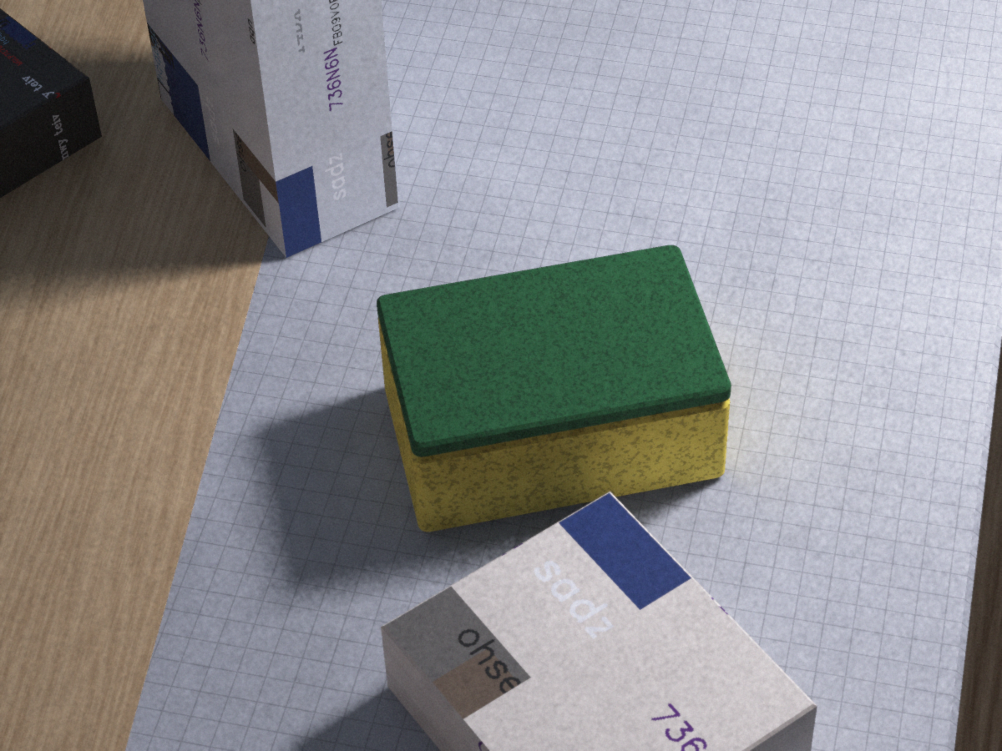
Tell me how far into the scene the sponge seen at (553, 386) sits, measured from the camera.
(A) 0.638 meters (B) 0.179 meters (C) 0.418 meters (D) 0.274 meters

A

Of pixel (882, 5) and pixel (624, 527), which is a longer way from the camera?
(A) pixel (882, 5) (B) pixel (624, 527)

A

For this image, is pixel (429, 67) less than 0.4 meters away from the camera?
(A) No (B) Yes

A

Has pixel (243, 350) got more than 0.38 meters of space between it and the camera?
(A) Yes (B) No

A

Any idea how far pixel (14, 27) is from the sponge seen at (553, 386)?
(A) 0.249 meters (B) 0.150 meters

A

